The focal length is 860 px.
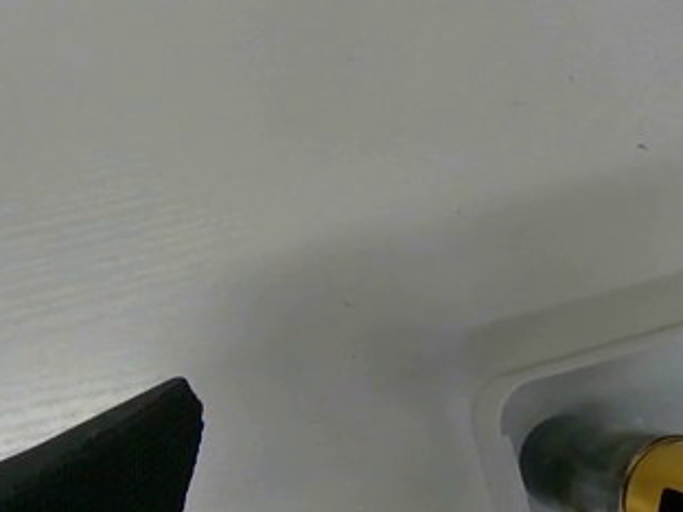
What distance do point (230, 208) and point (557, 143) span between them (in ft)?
0.488

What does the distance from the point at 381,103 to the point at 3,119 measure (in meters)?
0.152

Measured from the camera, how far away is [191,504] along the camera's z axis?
0.355m

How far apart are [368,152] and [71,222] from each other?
124mm

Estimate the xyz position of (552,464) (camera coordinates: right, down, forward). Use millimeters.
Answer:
(86, 85, 338)

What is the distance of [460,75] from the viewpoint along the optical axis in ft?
1.275

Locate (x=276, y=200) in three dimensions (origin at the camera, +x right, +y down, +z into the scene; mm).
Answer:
(-26, -23, 374)

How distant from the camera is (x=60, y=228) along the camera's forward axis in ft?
1.195

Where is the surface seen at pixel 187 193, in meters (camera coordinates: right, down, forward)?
(-0.062, -0.025, 0.371)

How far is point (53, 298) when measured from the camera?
0.360 meters

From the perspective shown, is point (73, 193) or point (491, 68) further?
point (491, 68)

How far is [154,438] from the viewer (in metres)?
0.133

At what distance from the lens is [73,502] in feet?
0.359

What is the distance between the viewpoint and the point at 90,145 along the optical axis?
0.369 metres

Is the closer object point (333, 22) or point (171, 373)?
point (171, 373)

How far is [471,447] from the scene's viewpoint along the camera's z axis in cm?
36.8

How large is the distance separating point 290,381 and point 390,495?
0.212ft

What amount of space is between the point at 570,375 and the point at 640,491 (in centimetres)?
12.8

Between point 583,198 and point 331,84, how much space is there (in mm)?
124

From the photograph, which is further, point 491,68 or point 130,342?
point 491,68

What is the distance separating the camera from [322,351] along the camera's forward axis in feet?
1.207
